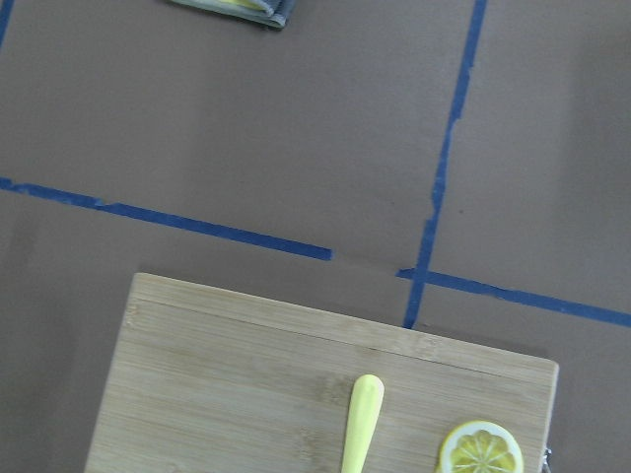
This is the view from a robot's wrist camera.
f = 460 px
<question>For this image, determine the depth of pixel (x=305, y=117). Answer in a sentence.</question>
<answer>Seen from the camera, pixel (x=305, y=117) lies at a depth of 38.0 cm.</answer>
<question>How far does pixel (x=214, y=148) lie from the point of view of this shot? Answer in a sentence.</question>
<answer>The distance between the lens and pixel (x=214, y=148) is 38.0 cm.</answer>
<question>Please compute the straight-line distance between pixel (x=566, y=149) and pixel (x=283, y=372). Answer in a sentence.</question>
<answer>Pixel (x=566, y=149) and pixel (x=283, y=372) sit about 28.8 cm from each other.</answer>
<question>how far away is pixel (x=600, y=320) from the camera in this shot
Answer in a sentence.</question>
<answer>Judging by eye, pixel (x=600, y=320) is 35.6 cm from the camera.</answer>
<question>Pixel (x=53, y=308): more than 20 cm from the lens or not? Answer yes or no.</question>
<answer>Yes.</answer>
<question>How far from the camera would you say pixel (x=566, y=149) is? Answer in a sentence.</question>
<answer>Pixel (x=566, y=149) is at a depth of 37.0 cm.</answer>
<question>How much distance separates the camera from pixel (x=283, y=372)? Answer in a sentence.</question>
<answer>Measured from the camera, pixel (x=283, y=372) is 34.4 cm away.</answer>
